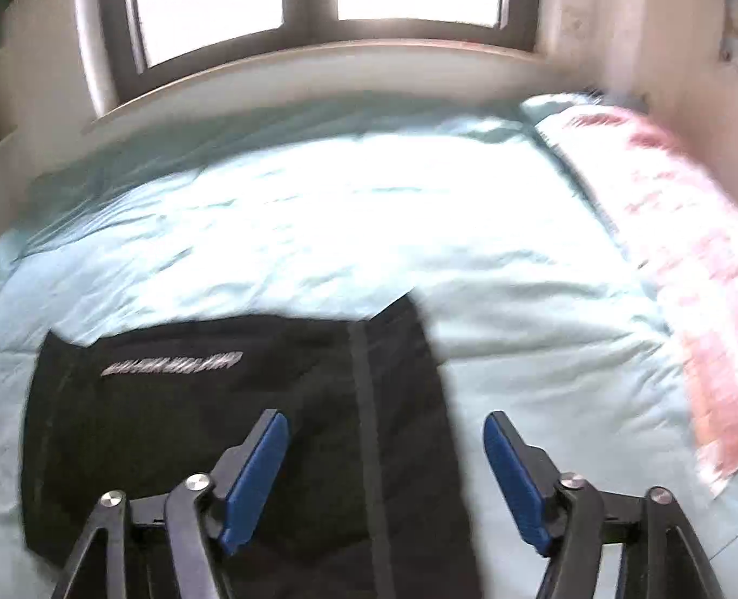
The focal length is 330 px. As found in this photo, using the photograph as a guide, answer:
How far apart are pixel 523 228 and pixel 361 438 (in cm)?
43.5

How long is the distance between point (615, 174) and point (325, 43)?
27.70 inches

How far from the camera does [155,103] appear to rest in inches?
25.07

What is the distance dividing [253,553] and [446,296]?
376mm

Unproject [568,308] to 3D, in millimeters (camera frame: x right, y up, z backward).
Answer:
(276, -8, -403)

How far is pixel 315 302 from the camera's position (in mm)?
436

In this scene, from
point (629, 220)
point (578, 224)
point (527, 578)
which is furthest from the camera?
point (578, 224)

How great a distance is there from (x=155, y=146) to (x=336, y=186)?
1.871 ft

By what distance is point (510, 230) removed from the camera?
0.515 metres

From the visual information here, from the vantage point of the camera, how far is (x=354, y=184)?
60.7 cm

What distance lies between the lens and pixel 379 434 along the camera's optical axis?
30.6 cm

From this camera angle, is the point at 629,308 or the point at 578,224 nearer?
the point at 629,308

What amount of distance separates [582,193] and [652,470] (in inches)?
20.96

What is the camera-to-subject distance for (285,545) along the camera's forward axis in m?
0.231

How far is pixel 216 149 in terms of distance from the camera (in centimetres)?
70.4

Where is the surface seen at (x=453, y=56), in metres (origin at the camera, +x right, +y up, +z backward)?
(0.199, 0.619, -0.654)

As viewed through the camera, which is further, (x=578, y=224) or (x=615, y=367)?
(x=578, y=224)

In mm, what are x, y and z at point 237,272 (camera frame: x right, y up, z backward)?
(-200, 44, -477)

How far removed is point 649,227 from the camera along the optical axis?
0.405 m

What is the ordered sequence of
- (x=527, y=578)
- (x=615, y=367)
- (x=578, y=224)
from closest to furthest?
(x=527, y=578) → (x=615, y=367) → (x=578, y=224)

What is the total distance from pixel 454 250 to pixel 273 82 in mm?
627

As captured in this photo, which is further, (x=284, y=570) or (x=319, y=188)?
(x=319, y=188)

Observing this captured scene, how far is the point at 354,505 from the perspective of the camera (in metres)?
0.260
